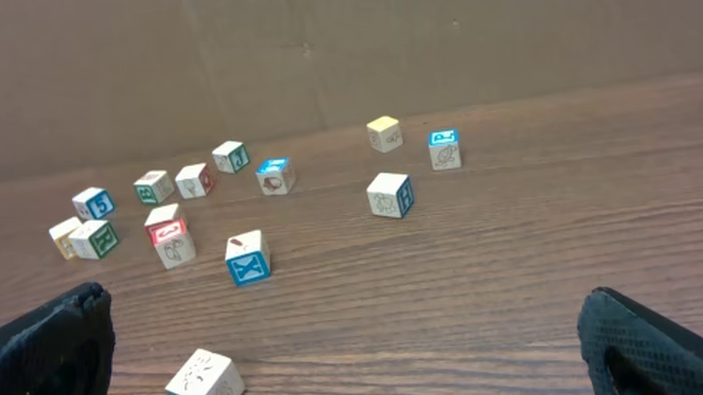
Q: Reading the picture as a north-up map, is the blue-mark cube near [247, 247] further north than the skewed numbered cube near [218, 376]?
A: Yes
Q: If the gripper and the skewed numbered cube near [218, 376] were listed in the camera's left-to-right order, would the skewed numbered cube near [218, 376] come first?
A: Yes
